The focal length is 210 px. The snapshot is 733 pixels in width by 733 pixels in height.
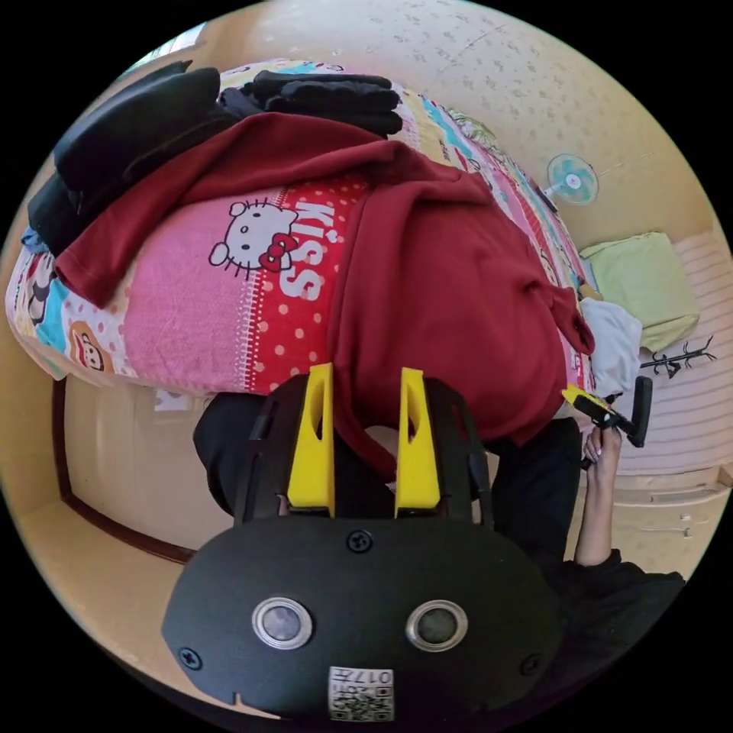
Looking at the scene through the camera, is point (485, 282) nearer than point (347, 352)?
No

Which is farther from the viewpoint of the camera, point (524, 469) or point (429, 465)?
point (524, 469)

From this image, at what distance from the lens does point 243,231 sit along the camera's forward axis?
0.122m

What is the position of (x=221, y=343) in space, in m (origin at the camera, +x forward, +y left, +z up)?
(0.122, 0.099, 0.021)

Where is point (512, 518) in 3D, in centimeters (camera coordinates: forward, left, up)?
(30.1, -27.1, -27.1)

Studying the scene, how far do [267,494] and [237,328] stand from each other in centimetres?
10.8

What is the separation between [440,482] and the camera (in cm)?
6.7

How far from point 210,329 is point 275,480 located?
0.111 m

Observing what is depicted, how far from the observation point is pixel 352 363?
0.147 metres

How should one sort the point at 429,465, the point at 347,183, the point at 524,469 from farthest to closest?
the point at 524,469 > the point at 347,183 > the point at 429,465

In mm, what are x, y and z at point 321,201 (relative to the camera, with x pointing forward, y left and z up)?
(151, 43, 153)

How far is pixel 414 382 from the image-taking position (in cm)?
10.8

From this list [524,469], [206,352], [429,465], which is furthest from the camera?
[524,469]

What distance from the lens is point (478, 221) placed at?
0.794 ft

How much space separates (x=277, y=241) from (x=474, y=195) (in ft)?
0.968

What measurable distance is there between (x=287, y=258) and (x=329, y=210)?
66 mm

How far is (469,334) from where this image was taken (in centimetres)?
19.3

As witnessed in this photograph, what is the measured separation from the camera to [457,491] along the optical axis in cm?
6.4

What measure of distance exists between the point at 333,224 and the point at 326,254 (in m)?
0.034

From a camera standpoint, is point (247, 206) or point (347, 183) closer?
point (247, 206)

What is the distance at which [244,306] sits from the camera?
0.124m

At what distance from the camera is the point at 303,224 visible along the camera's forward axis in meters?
0.141

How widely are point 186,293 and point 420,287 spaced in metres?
0.181
